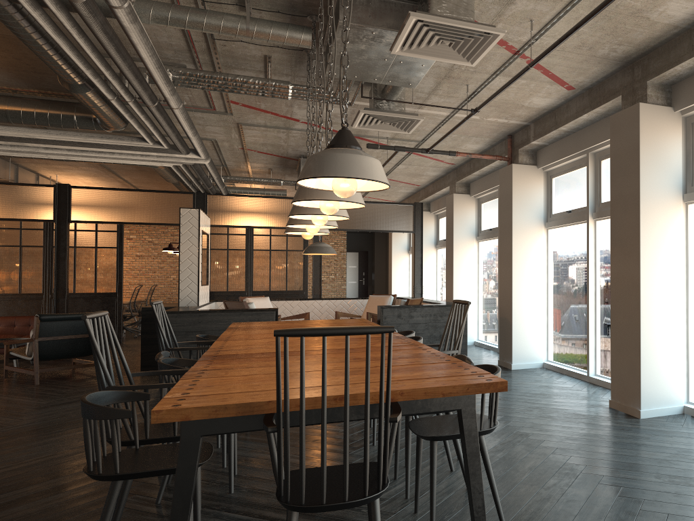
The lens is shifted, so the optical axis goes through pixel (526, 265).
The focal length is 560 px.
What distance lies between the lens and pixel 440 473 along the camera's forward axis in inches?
134

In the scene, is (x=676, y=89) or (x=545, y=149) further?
(x=545, y=149)

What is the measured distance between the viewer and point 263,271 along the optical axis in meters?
11.4

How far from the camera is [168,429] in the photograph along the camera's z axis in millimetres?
2702

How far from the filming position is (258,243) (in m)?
11.4

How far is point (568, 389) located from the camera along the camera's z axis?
6.00 m

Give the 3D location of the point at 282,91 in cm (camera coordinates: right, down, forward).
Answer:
(-221, -158, 511)

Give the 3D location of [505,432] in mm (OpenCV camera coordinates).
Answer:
(-153, 1272, 4318)

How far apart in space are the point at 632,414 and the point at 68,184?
32.5 ft

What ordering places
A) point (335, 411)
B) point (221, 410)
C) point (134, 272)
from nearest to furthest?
point (221, 410), point (335, 411), point (134, 272)

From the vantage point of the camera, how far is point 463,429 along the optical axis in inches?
91.5

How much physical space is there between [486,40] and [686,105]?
199 cm

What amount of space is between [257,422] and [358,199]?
3.99 ft

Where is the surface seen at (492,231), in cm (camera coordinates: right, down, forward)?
(-57, -58, 950)

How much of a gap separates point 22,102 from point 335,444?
4.94 m

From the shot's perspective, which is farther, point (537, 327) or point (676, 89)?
point (537, 327)

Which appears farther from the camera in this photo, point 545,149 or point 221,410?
point 545,149

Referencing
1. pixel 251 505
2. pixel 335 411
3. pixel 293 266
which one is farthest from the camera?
pixel 293 266

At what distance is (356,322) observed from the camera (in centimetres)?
503

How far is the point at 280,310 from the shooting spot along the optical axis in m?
9.89

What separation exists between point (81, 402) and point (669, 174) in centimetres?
425

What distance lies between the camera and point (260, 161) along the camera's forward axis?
9.19m

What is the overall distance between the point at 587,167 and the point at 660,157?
5.49 ft
